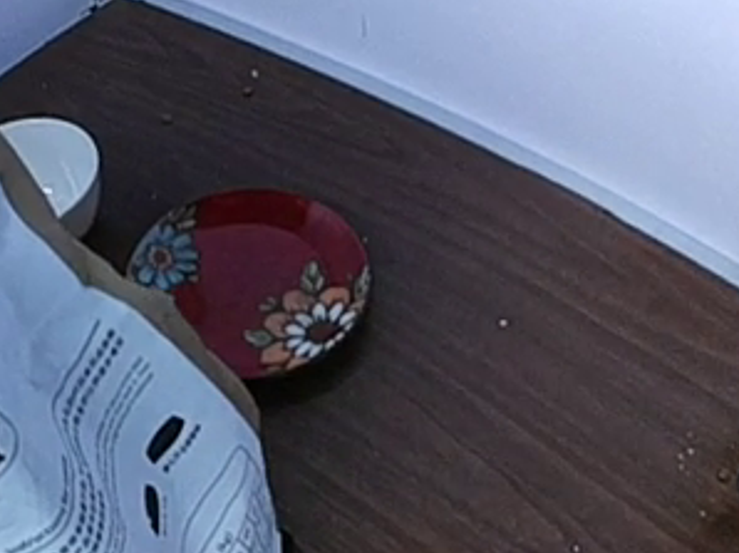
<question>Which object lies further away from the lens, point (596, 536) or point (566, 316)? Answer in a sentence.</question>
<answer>I'd go with point (566, 316).</answer>
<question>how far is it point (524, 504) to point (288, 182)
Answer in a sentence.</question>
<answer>It comes to 28.9 cm.</answer>
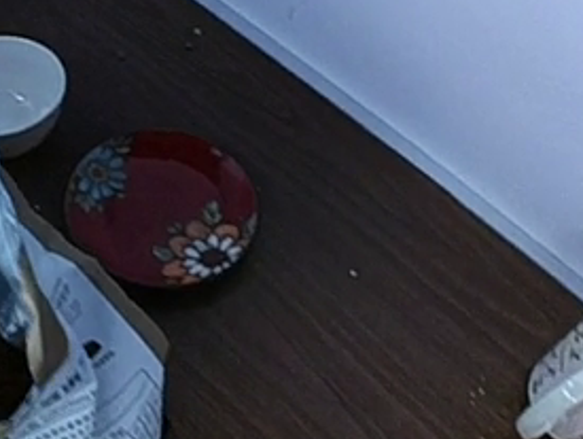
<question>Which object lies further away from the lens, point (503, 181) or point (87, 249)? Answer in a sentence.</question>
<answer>I'd go with point (503, 181).</answer>
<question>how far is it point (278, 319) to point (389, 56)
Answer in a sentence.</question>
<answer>It comes to 27.4 cm.</answer>
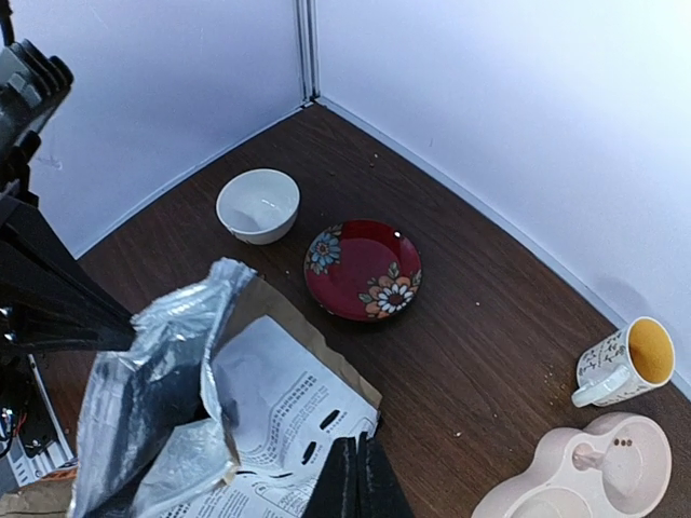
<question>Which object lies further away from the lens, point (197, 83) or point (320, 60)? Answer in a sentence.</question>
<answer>I'd go with point (320, 60).</answer>
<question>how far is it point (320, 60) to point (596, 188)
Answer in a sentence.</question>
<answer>It comes to 56.4 cm.</answer>
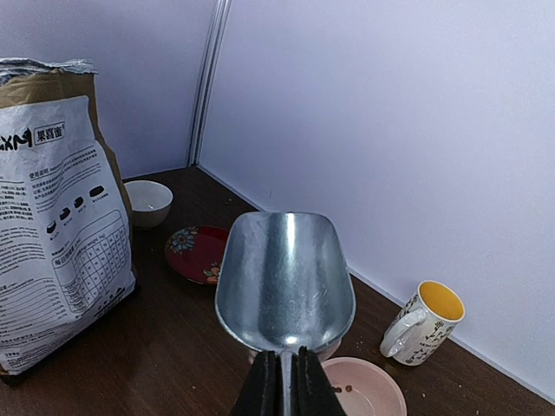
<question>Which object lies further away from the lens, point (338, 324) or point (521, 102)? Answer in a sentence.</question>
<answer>I'd go with point (521, 102).</answer>
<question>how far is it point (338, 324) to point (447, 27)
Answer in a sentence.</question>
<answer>It comes to 52.6 cm.</answer>
